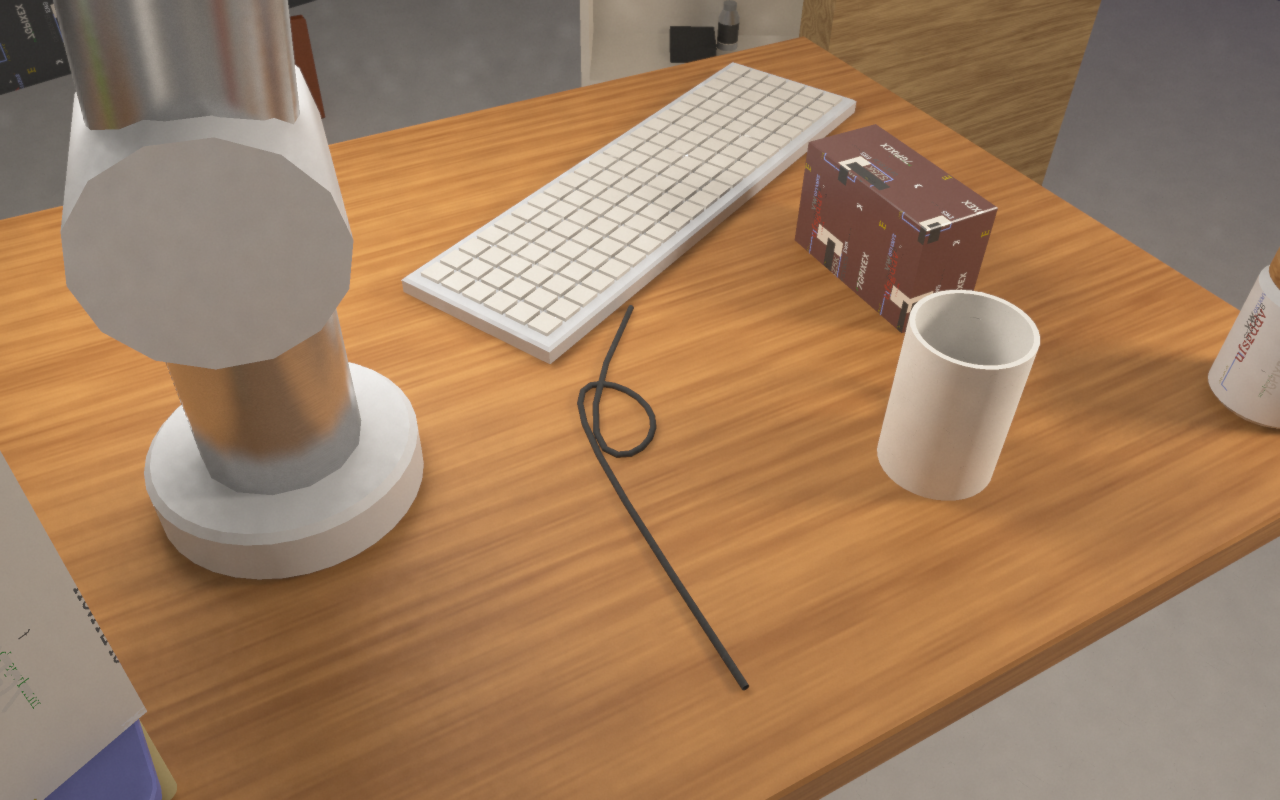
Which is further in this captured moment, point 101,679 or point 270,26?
point 270,26

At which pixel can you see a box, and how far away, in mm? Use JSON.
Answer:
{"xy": [890, 221], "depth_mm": 668}

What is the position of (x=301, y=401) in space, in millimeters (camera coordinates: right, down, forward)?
(-165, 1, 502)

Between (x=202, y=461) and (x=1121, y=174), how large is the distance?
2.56 meters

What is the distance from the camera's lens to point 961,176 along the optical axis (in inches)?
33.50

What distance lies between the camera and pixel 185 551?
21.02 inches

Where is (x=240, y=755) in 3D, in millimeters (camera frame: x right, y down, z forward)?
(-179, 159, 462)

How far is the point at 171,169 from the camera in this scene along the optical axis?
15.19 inches

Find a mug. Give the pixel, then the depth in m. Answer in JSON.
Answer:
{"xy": [953, 397], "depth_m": 0.535}

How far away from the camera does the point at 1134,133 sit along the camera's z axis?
2.74 metres

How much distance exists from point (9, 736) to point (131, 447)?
0.31m

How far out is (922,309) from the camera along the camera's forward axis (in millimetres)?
561

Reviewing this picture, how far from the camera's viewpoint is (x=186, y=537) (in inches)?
20.49

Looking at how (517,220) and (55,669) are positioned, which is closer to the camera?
(55,669)

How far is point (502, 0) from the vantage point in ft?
10.90

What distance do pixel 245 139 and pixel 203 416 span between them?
0.533 feet

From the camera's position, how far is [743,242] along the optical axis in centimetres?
77.3

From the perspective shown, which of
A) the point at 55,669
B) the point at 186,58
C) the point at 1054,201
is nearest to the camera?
the point at 55,669

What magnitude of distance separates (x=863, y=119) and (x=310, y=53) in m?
2.05
